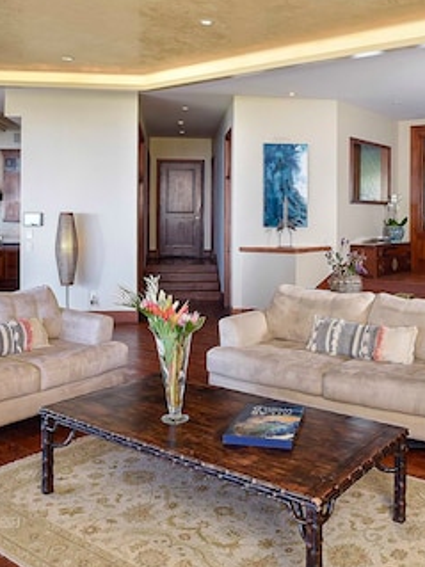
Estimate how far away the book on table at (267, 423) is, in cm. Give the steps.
Edge pixels: (230, 423), (299, 428)
Actual span: about 30.6 cm
Span in the image = sqrt((299 - 230)^2 + (428 - 423)^2) = 69 px
Focal length: about 580 px
Depth = focal length * actual span / span in the image = 580 * 30.6 / 69 = 257.2 cm
